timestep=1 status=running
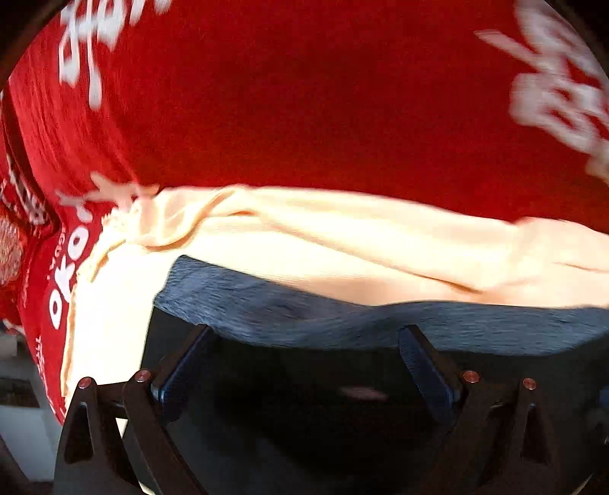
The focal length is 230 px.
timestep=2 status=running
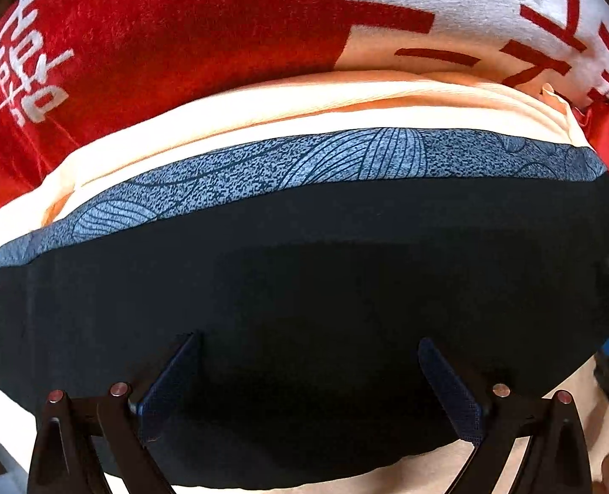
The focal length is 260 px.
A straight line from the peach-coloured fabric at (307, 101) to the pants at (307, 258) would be 109 mm long.
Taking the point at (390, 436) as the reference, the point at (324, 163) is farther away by 43 mm.
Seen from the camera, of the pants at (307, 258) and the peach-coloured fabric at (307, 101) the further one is the peach-coloured fabric.
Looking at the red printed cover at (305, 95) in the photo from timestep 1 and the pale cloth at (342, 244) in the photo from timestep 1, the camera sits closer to the red printed cover.
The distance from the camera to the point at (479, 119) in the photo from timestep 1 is 75 mm.
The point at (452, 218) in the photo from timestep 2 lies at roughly 121 mm from the camera.
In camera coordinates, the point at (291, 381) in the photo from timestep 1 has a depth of 113 mm.
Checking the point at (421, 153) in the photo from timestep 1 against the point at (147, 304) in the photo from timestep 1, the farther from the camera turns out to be the point at (147, 304) in the photo from timestep 1.
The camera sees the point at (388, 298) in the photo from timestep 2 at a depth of 113 mm.
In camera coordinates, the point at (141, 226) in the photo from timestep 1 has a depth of 160 mm.
